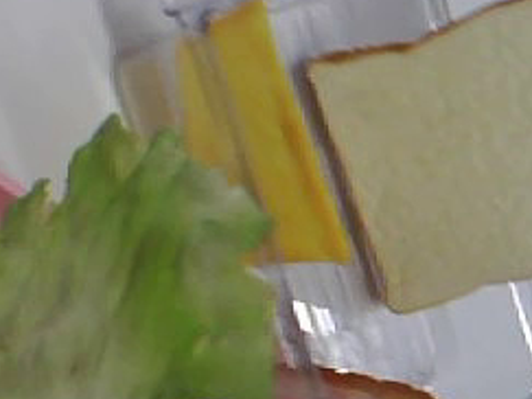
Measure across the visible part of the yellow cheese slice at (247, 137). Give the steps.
True size ≈ 7.5 cm
Edge pixels: (208, 27), (292, 261)
Size in pixels = √((292 − 208)² + (261 − 27)²) = 249 px
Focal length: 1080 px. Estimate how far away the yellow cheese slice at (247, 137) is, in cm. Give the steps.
Depth = focal length × true size / size in pixels = 1080 × 7.5 / 249 = 32.5 cm
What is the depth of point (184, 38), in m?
0.333
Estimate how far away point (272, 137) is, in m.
0.313
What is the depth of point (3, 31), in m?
0.341
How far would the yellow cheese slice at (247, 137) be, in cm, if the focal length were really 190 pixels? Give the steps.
Depth = focal length × true size / size in pixels = 190 × 7.5 / 249 = 5.7 cm
